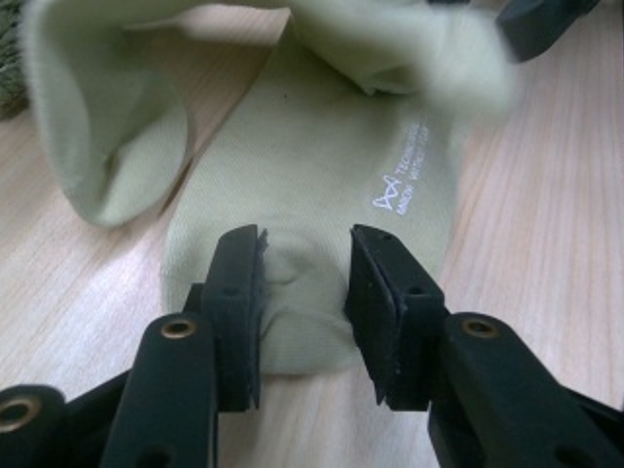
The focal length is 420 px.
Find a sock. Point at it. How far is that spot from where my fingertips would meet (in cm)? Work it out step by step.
Where the fingertips would meet: pixel (304, 258), depth: about 11.2 cm
Sock: pixel (330, 158), depth: about 12.1 cm
Ahead = object depth - fingertip depth = 12.1 - 11.2 = 0.9 cm
Right of the fingertips: about 0.8 cm
Down from the fingertips: about -2.8 cm
Total distance = sqrt(ahead^2 + right^2 + down^2) = sqrt(0.9^2 + 0.8^2 + (-2.8)^2) = 3.0 cm
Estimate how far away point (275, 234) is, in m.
0.102
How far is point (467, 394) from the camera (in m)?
0.057
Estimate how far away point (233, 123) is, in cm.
13.2
